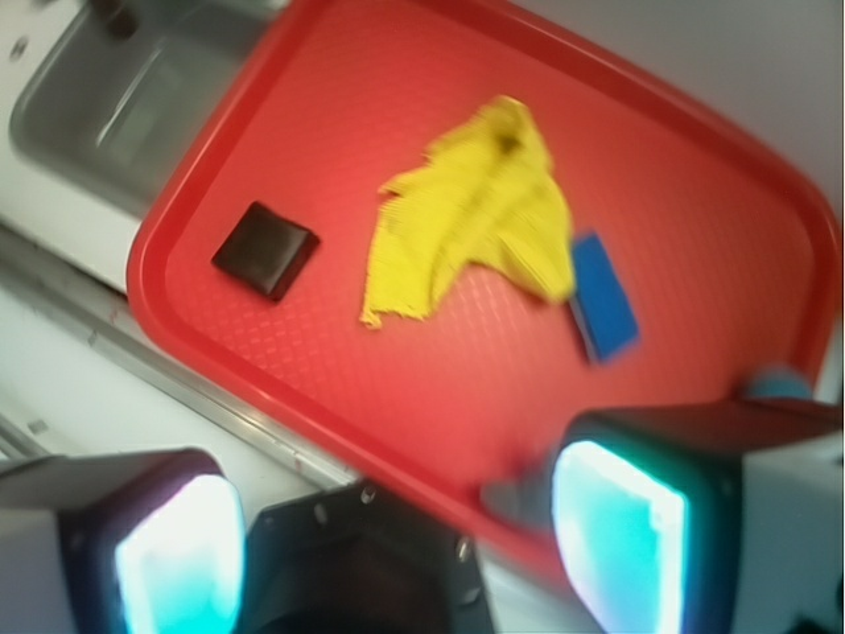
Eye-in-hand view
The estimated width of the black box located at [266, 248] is 4cm.
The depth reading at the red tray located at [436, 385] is 25cm.
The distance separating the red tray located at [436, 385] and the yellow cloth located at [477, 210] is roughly 10cm.
